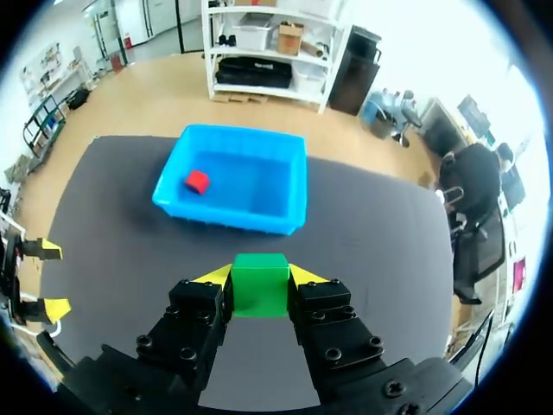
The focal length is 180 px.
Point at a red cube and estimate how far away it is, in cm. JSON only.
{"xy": [197, 181], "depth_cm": 30.1}
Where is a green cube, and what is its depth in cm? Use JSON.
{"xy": [261, 291], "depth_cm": 9.5}
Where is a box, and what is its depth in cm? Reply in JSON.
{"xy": [226, 215], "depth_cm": 24.4}
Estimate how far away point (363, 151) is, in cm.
142.4
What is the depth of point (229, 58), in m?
1.38
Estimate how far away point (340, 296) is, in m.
0.07
